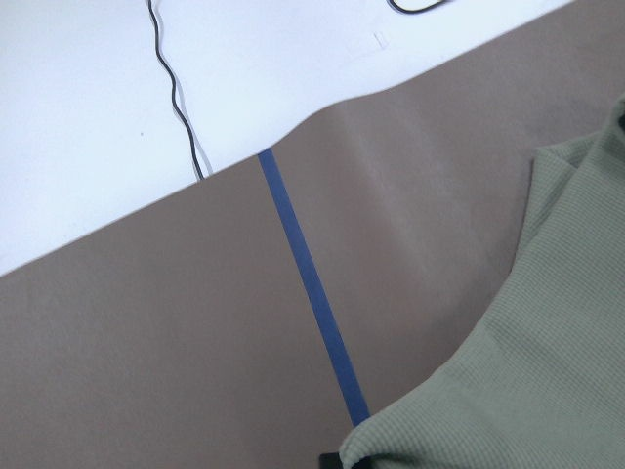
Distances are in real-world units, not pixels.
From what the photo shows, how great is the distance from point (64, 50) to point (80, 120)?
104 mm

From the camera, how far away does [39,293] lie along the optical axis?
1.136 feet

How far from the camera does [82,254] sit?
0.348 m

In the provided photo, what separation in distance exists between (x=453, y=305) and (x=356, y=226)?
0.076 metres

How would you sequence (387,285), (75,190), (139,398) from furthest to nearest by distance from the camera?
(75,190), (139,398), (387,285)

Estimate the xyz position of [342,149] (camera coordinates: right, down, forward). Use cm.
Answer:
(2.0, -6.1, 31.2)

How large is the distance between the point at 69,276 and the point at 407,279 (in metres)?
0.252

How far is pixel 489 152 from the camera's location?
280 mm

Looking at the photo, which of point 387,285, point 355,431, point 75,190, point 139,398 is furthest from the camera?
point 75,190

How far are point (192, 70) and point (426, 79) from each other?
281 millimetres

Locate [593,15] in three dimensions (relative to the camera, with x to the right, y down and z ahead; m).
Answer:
(0.184, -0.146, 0.295)

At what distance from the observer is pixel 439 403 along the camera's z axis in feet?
0.672

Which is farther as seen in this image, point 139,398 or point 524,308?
point 139,398

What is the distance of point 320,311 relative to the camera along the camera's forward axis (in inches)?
10.74

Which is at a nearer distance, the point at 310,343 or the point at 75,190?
the point at 310,343

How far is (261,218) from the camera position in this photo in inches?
12.28

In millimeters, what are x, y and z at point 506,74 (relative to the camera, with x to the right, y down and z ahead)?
(127, -107, 298)

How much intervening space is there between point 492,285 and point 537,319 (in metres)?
0.028

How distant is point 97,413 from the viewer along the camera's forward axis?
0.292m

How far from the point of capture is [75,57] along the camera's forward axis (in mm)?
511

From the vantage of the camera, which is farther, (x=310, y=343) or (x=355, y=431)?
(x=310, y=343)

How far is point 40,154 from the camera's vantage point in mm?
469

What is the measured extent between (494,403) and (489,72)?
20.9cm
